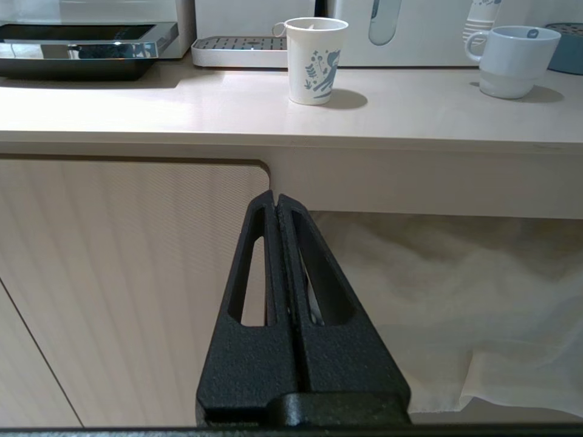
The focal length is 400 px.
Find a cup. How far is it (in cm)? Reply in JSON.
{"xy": [515, 59], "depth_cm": 48.6}
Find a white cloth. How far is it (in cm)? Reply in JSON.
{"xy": [493, 293], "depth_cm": 70.8}
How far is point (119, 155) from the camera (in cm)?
46.9
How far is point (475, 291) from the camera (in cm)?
71.2
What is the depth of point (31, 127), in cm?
46.0
